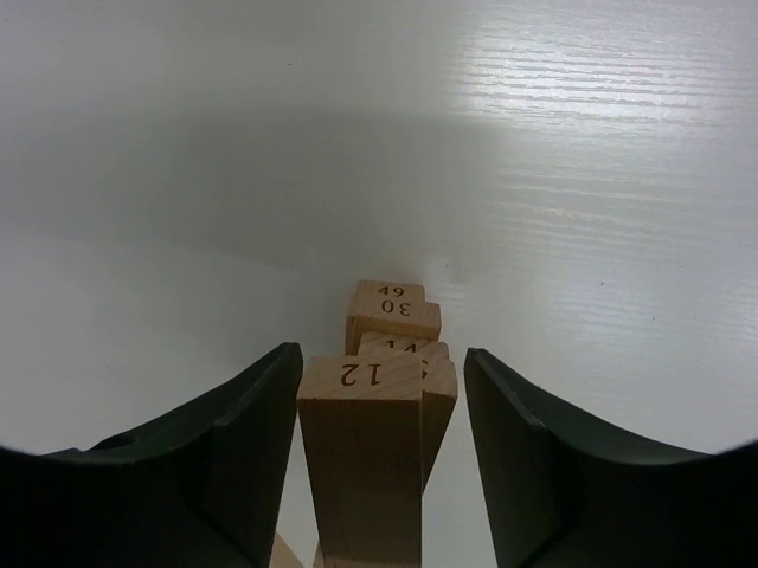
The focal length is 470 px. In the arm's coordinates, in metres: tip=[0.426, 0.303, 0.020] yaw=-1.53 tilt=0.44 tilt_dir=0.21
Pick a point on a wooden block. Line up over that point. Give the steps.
Wooden block: pixel (359, 402)
Spot straight below the gripper: (378, 357)
Offset right in the image ≈ 0.002 m
Offset up in the image ≈ 0.023 m (as if seen from straight overhead; perspective puts the point's pixel below the landing spot)
Image right, in the arm's axes = (cos(yaw), sin(yaw)) = (cos(-1.53), sin(-1.53)) = (0.041, -0.999)
Image up, in the arm's axes = (-sin(yaw), cos(yaw)) = (0.999, 0.041)
Move = offset right × image right + offset up × image up = 0.002 × (0.041, -0.999) + 0.023 × (0.999, 0.041) = (0.023, -0.001) m
Goal = tip + move = (0.426, 0.303) + (0.023, -0.001) = (0.449, 0.302) m
Distance to move = √(0.023² + (-0.001)²) = 0.023 m
Lined up to begin with (within 0.02 m)? 0.023 ≥ 0.02, so no
